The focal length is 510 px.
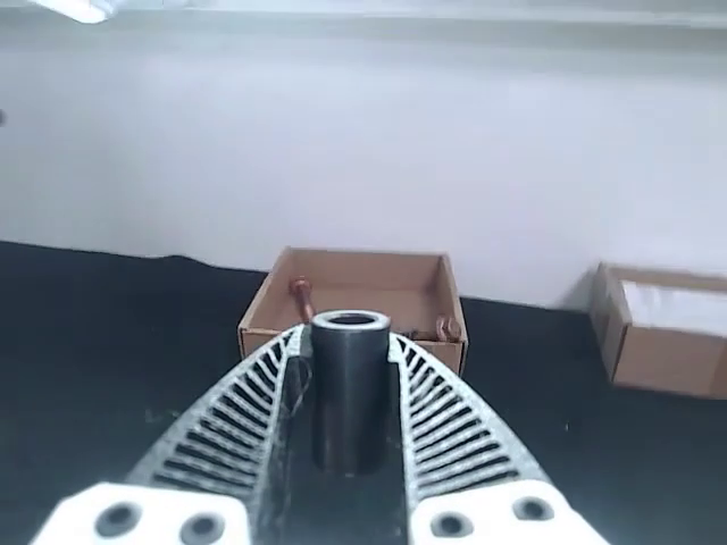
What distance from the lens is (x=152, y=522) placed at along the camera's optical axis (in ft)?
0.248

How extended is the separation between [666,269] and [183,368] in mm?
405

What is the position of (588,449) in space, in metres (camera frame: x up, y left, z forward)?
(-0.113, -0.142, 0.317)

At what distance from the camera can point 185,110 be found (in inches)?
18.82

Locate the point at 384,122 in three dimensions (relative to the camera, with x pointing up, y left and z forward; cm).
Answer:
(12.3, -2.3, 44.7)

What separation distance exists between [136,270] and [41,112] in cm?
17.9

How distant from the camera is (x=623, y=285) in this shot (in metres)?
0.434

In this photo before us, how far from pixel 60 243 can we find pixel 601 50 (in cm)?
55.3

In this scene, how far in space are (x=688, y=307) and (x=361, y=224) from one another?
0.901 feet

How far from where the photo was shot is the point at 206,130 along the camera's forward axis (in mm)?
482

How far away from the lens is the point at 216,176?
49.8cm

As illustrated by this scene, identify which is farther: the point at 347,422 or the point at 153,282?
the point at 153,282

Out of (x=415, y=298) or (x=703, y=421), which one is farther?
(x=415, y=298)

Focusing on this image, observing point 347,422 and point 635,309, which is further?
point 635,309

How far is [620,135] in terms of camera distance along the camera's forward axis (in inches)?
16.09

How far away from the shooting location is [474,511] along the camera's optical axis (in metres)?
0.078

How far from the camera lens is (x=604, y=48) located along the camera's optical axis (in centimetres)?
38.9
